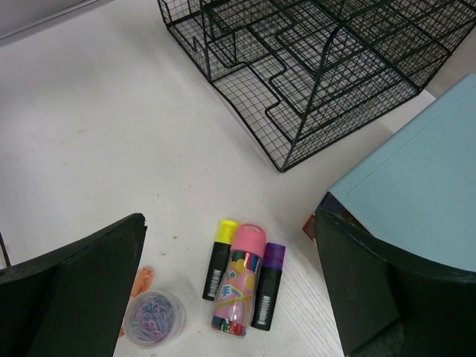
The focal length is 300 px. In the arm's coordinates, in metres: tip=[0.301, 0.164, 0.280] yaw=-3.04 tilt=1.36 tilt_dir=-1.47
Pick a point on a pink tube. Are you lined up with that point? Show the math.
Pink tube: pixel (239, 279)
Where the gripper would land if lowered vertically: (234, 284)
Gap right in the picture ≈ 0.006 m
Gap up in the picture ≈ 0.006 m
Picture right, in the arm's axes = (cos(yaw), sin(yaw)) = (cos(-3.04), sin(-3.04)) = (-0.995, -0.101)
Picture up, in the arm's axes = (-sin(yaw), cos(yaw)) = (0.101, -0.995)
Move = gap right × picture right + gap up × picture up = 0.006 × (-0.995, -0.101) + 0.006 × (0.101, -0.995) = (-0.005, -0.007) m
New position = tip + move = (0.301, 0.164) + (-0.005, -0.007) = (0.296, 0.157) m
Distance to move = √((-0.005)² + (-0.007)²) = 0.009 m
Lined up (within 0.02 m)? 0.009 < 0.02, so yes
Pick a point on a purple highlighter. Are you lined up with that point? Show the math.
Purple highlighter: pixel (268, 286)
Where the gripper would land if lowered vertically: (234, 284)
Gap right in the picture ≈ 0.040 m
Gap up in the picture ≈ 0.001 m
Picture right, in the arm's axes = (cos(yaw), sin(yaw)) = (cos(-3.04), sin(-3.04)) = (-0.995, -0.101)
Picture up, in the arm's axes = (-sin(yaw), cos(yaw)) = (0.101, -0.995)
Move = gap right × picture right + gap up × picture up = 0.040 × (-0.995, -0.101) + 0.001 × (0.101, -0.995) = (-0.040, -0.005) m
New position = tip + move = (0.301, 0.164) + (-0.040, -0.005) = (0.261, 0.159) m
Distance to move = √((-0.040)² + (-0.005)²) = 0.040 m
Lined up (within 0.02 m)? 0.040 ≥ 0.02, so no
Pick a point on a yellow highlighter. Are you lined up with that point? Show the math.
Yellow highlighter: pixel (218, 260)
Where the gripper would land if lowered vertically: (234, 284)
Gap right in the picture ≈ -0.022 m
Gap up in the picture ≈ 0.034 m
Picture right, in the arm's axes = (cos(yaw), sin(yaw)) = (cos(-3.04), sin(-3.04)) = (-0.995, -0.101)
Picture up, in the arm's axes = (-sin(yaw), cos(yaw)) = (0.101, -0.995)
Move = gap right × picture right + gap up × picture up = -0.022 × (-0.995, -0.101) + 0.034 × (0.101, -0.995) = (0.025, -0.032) m
New position = tip + move = (0.301, 0.164) + (0.025, -0.032) = (0.326, 0.132) m
Distance to move = √(0.025² + (-0.032)²) = 0.041 m
Lined up (within 0.02 m)? 0.041 ≥ 0.02, so no
